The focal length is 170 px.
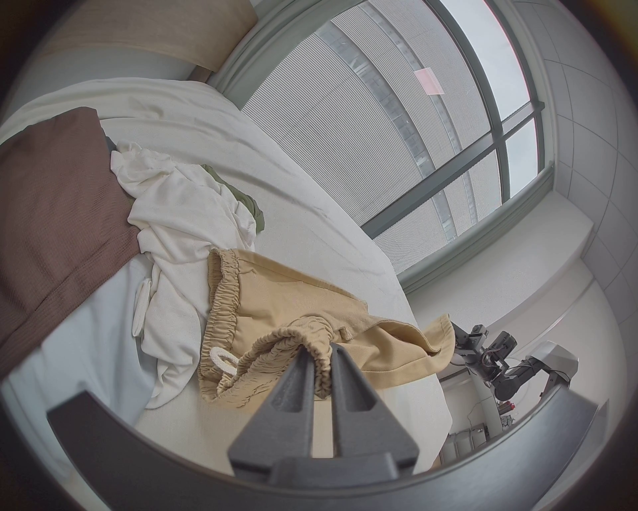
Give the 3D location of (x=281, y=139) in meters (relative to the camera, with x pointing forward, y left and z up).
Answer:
(0.944, 0.235, 0.736)

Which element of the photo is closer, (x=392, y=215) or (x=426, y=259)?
(x=392, y=215)

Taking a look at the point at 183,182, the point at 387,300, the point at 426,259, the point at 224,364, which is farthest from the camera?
the point at 426,259

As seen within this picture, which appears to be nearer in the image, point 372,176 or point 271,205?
point 271,205

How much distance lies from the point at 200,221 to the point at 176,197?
0.048 metres

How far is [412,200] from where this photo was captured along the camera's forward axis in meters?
1.268

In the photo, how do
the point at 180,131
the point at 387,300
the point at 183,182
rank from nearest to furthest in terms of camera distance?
the point at 183,182 < the point at 180,131 < the point at 387,300

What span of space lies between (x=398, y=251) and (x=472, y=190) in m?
0.940

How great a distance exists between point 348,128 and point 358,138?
0.097m

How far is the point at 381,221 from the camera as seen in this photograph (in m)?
1.406

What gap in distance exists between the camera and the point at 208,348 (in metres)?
0.131

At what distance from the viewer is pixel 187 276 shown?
0.143m

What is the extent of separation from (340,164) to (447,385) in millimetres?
2745

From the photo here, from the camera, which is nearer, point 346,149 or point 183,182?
point 183,182

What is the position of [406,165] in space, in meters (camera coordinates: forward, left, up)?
(1.158, -0.691, 0.709)

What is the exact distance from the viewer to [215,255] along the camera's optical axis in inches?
6.78

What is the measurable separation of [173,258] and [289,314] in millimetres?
160

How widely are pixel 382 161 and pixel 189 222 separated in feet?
4.344

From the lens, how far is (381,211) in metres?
1.428

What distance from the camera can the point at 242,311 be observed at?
0.169 meters

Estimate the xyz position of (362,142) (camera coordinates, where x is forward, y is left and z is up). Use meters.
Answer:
(1.022, -0.301, 0.775)

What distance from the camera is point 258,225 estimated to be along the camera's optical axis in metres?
0.315

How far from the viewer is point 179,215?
0.518ft
